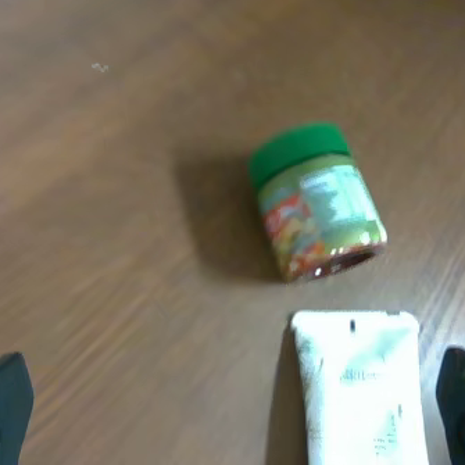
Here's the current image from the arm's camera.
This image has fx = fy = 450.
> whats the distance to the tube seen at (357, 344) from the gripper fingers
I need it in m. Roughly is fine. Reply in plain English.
The tube seen at (357, 344) sits 0.19 meters from the gripper's fingertips.
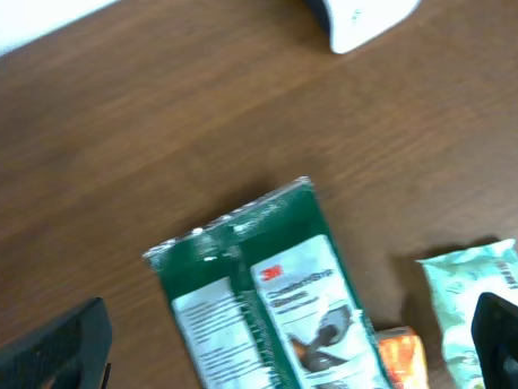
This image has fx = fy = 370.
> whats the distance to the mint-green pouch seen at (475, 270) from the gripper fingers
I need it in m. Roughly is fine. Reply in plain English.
The mint-green pouch seen at (475, 270) sits 0.23 meters from the gripper's fingertips.
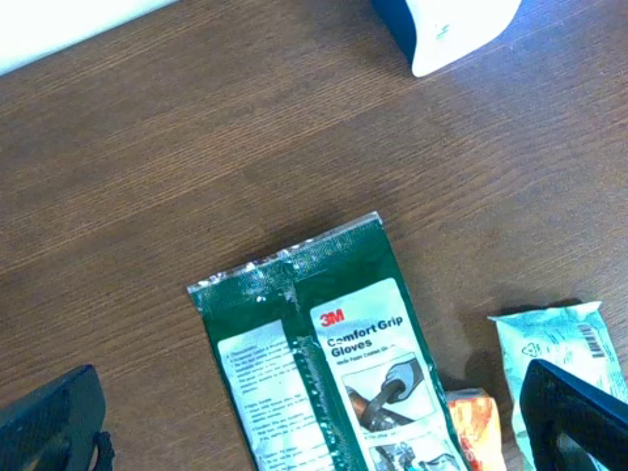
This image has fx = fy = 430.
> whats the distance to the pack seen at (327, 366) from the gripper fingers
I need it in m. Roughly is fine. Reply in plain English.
The pack seen at (327, 366) sits 0.18 meters from the gripper's fingertips.
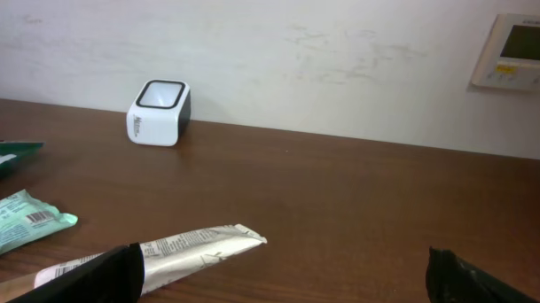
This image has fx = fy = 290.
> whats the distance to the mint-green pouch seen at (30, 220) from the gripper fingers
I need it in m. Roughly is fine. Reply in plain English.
The mint-green pouch seen at (30, 220) sits 0.33 meters from the gripper's fingertips.
